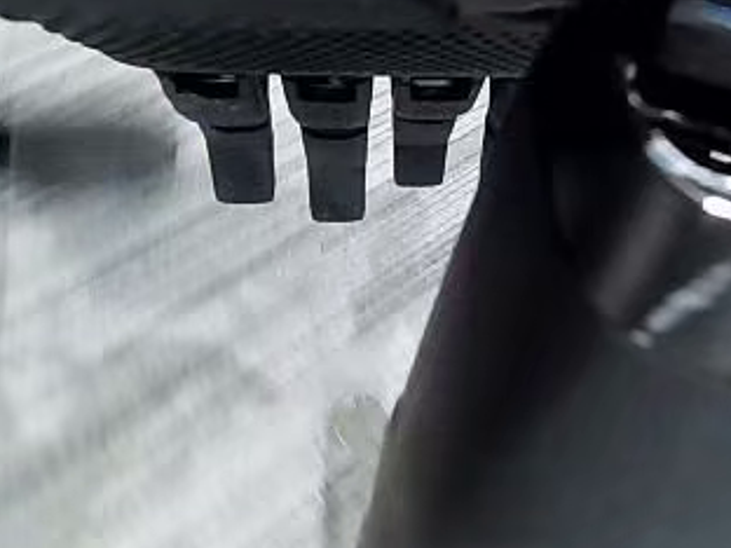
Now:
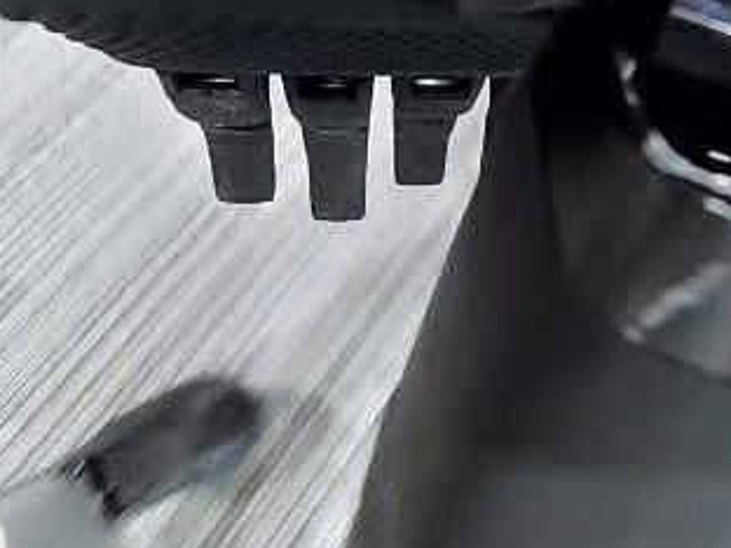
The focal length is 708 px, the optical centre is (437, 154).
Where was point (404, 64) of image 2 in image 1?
on the gripper
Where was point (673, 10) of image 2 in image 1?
on the gripper
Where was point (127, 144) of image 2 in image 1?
out of view
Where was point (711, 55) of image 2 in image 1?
on the gripper
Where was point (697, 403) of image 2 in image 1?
on the gripper
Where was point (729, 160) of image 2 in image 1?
on the gripper
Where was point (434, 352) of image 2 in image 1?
on the gripper
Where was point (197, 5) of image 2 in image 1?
on the gripper
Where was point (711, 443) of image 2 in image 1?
on the gripper
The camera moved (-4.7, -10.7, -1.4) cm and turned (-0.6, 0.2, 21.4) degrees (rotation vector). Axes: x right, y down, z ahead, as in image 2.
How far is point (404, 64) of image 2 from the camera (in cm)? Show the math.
Same point in image 1: it moves with the camera, so can't triangulate
Depth ≈ 8.6 cm
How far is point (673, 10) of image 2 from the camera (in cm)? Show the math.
Same point in image 1: it moves with the camera, so can't triangulate
Depth ≈ 6.7 cm
